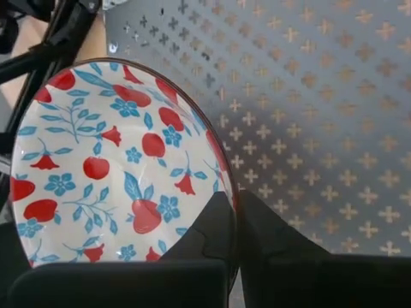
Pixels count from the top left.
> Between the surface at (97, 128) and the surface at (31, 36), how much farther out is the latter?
38.2 cm
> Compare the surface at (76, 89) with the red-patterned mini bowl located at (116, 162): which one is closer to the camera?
the surface at (76, 89)
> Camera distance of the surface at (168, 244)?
14.4 cm
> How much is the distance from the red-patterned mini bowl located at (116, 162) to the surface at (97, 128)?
2.1 cm
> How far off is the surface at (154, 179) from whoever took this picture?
14.6 cm
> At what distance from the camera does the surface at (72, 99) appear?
13.2 cm
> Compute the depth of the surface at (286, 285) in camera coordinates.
5.3 cm
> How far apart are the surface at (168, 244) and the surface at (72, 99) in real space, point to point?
8.7 cm
